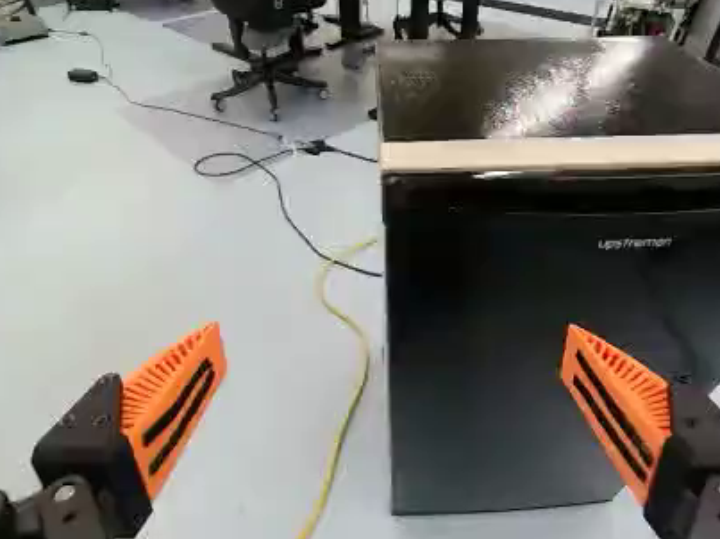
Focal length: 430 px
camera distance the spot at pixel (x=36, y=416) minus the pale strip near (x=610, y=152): 72.4 cm
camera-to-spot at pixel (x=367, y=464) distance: 95.4 cm
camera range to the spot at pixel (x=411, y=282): 42.4 cm
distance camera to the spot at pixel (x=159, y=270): 144.6 cm
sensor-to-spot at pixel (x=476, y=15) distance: 244.2 cm
